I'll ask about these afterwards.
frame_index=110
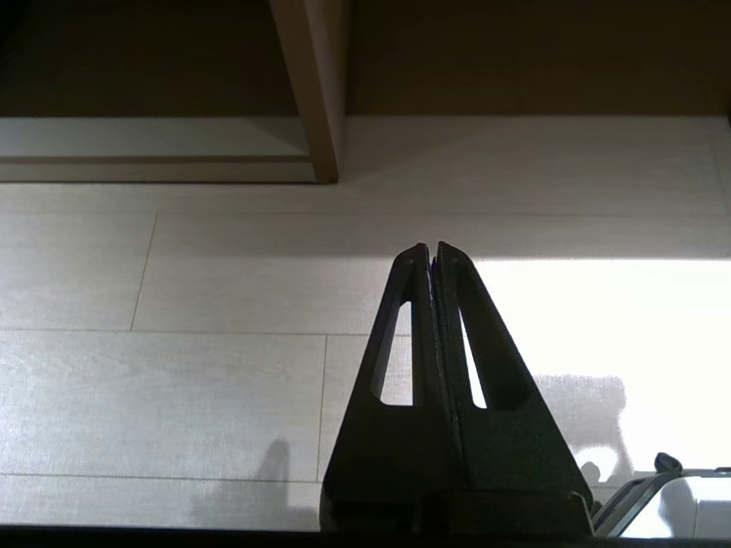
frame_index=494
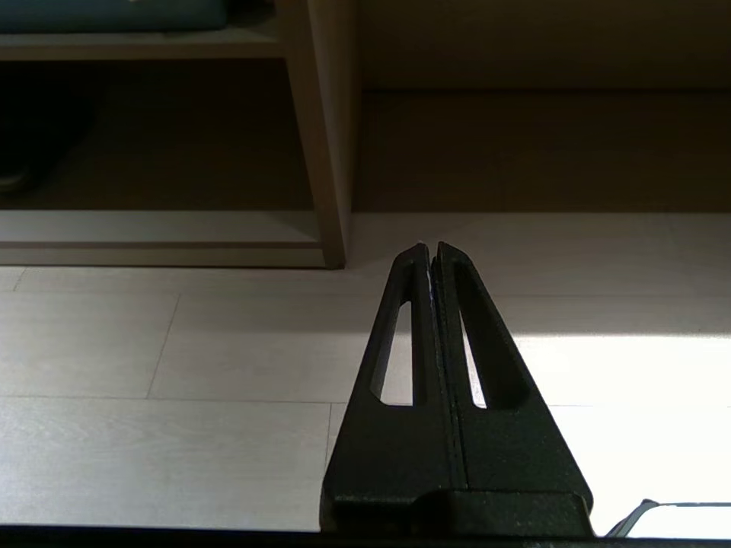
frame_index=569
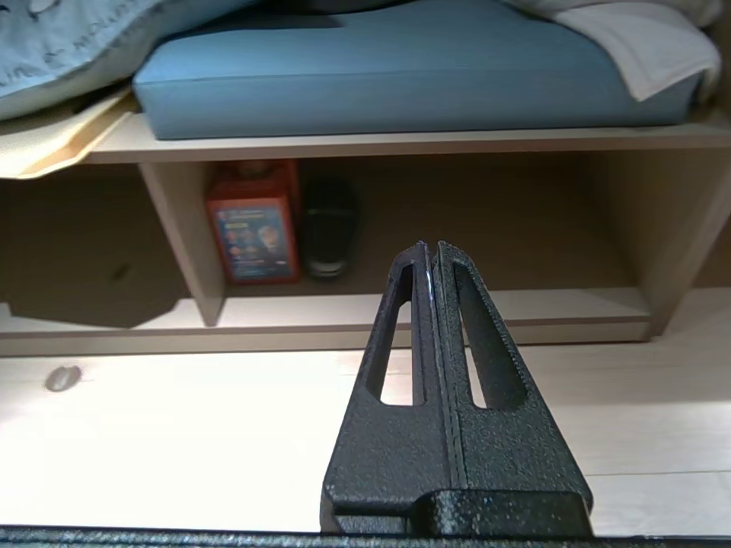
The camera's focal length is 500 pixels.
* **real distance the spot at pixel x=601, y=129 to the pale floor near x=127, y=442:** 86.4 centimetres
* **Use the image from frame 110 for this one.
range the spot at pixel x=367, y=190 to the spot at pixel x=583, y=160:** 35.0 centimetres
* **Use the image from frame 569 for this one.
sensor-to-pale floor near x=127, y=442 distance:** 82.8 centimetres
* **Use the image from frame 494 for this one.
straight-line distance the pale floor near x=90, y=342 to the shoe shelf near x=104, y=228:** 19.7 centimetres
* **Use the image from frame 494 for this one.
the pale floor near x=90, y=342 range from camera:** 84.4 centimetres
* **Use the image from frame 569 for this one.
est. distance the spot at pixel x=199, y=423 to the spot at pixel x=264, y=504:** 18.8 centimetres
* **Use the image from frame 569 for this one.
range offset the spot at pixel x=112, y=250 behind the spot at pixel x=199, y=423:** 21.0 centimetres
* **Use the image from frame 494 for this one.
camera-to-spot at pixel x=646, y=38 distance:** 102.0 centimetres
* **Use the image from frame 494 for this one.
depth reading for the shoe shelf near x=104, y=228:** 88.4 centimetres
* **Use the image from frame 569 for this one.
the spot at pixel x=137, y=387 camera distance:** 89.7 centimetres
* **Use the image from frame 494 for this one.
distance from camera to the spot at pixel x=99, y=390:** 79.6 centimetres
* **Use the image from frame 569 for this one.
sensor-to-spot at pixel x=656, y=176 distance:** 82.5 centimetres
